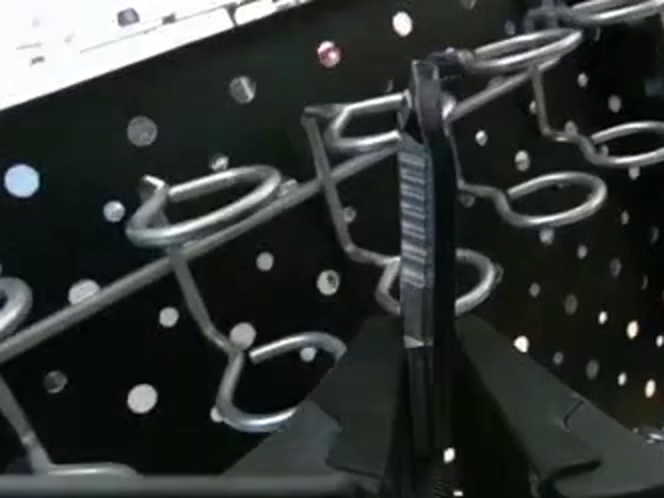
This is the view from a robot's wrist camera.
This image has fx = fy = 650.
Query: For this image, determine the depth of the surface at (445, 447). [inches] Use a full sentence.
Result: In camera coordinates, the surface at (445, 447) has a depth of 3.6 inches.
Query: Distance between the surface at (83, 445) and the surface at (111, 415) please
[inches] Use a full sentence.
Result: The straight-line distance between the surface at (83, 445) and the surface at (111, 415) is 0.3 inches.
Query: Find which of the surface at (661, 209) and the surface at (83, 445) lies farther from the camera. Use a full sentence.
Result: In this photo, of the surface at (661, 209) and the surface at (83, 445), the more distant one is the surface at (661, 209).
Query: The surface at (111, 415) vs the surface at (443, 285), which is nearer the lens? Use a full sentence.
Result: In the comparison between the surface at (111, 415) and the surface at (443, 285), the closer to the camera is the surface at (443, 285).
Query: which is nearer, the surface at (461, 401) or the surface at (615, 179)
Use a full sentence.
Result: Between the surface at (461, 401) and the surface at (615, 179), the one that comes first in depth is the surface at (461, 401).
Query: Estimate the distance that separates the surface at (445, 447) and the surface at (443, 285). [inches] Use a full sentence.
Result: The real-world distance between the surface at (445, 447) and the surface at (443, 285) is approximately 0.9 inches.
Query: Kindly provide the distance between the surface at (461, 401) and the surface at (615, 179). [inches] Use a full sentence.
Result: The surface at (461, 401) and the surface at (615, 179) sit about 6.2 inches from each other.
